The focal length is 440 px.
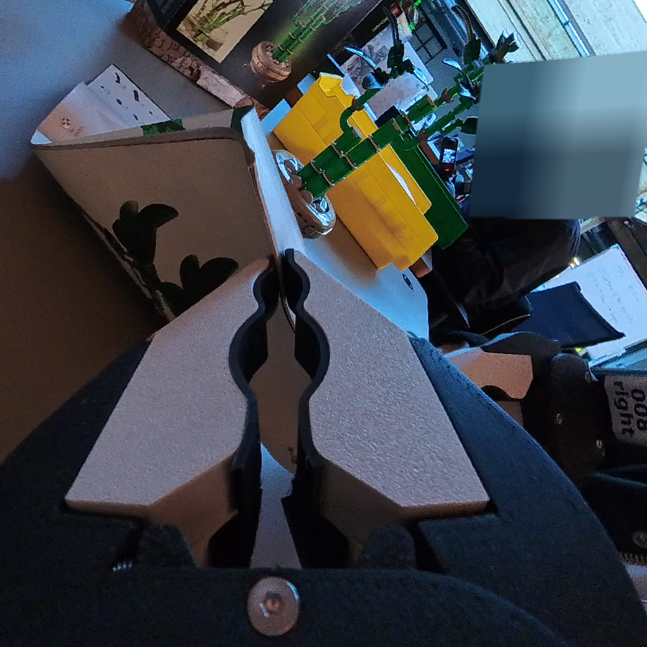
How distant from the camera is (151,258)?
192 millimetres

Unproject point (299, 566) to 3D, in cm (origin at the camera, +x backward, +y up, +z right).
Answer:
(-25.0, -13.1, -1.4)

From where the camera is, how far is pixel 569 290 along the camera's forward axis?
1.606 m

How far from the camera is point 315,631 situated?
0.050m

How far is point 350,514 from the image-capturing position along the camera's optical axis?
0.073 m

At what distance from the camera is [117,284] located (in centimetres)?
23.6

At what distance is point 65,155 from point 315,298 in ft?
0.476

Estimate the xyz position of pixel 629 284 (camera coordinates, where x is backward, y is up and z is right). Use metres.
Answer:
(-3.638, 0.321, 2.338)

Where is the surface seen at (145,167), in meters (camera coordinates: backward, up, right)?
(-0.163, 0.060, -0.069)

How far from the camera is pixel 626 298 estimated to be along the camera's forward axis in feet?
11.965

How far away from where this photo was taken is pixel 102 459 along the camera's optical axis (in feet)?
0.228

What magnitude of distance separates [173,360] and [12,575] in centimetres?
4.3

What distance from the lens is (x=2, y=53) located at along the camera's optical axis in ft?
0.813

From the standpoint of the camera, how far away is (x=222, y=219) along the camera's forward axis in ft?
0.518
